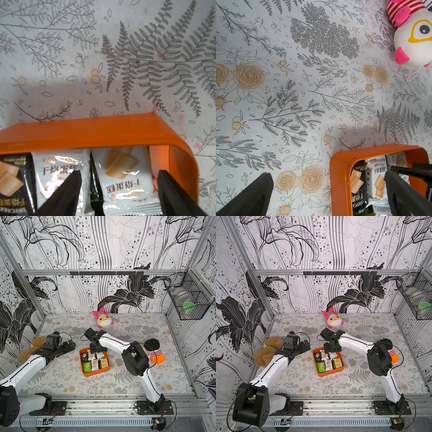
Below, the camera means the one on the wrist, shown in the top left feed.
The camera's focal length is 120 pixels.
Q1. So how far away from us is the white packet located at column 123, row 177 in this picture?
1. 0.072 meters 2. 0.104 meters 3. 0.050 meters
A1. 2

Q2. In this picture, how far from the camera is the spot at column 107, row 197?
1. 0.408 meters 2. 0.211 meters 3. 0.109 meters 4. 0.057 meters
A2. 3

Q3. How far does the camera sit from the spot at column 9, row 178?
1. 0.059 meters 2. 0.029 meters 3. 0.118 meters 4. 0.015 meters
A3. 3

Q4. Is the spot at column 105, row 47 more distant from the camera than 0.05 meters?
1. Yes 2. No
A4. 1

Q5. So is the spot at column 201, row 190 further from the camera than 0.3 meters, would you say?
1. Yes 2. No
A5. 2

